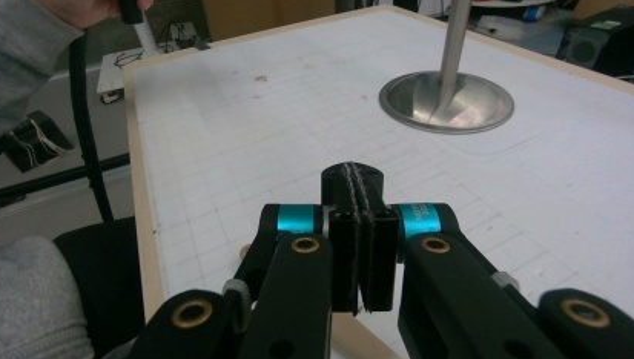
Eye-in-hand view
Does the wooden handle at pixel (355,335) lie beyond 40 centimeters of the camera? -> No.
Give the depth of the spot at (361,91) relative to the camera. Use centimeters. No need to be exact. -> Roughly 42 centimeters.
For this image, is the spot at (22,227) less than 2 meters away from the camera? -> Yes.
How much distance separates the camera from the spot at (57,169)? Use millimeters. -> Roughly 1387 millimeters.
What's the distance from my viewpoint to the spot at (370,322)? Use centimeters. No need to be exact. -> Roughly 20 centimeters.
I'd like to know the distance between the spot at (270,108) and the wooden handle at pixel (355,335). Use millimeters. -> Roughly 286 millimeters.
